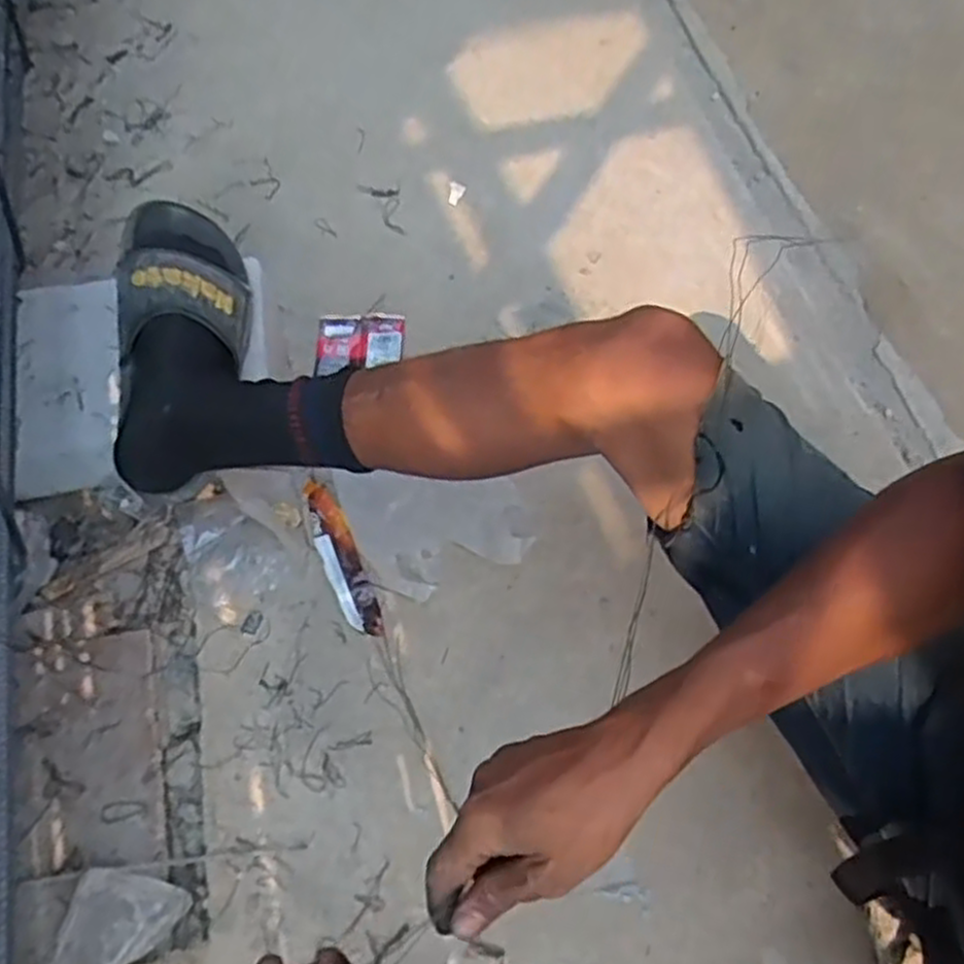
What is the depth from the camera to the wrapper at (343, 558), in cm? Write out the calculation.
Edges: (308, 479), (374, 637)
Physical size across the view ≈ 15.9 cm
Size in pixels = sqrt((374 - 308)^2 + (637 - 479)^2) = 171 px
Focal length ≈ 800 px
Depth = focal length * physical size / size in pixels = 800 * 15.9 / 171 = 74.4 cm
